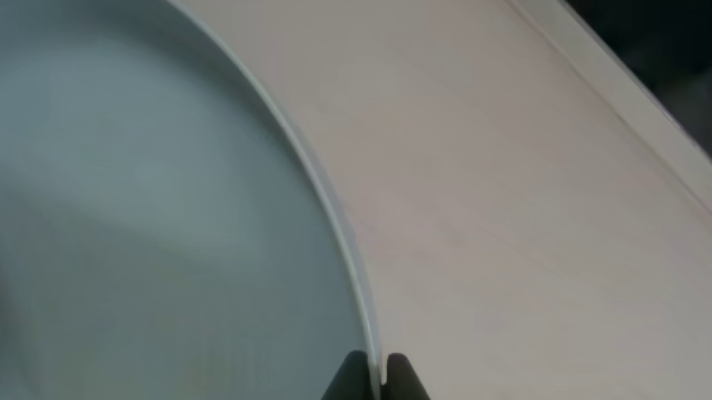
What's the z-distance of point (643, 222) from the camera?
About 39 centimetres
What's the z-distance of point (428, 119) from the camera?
About 40 centimetres
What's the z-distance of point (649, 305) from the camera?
About 42 centimetres
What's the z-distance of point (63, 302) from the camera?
About 13 centimetres
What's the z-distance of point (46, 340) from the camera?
About 14 centimetres
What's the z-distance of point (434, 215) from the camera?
About 43 centimetres
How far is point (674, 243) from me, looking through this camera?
About 39 centimetres
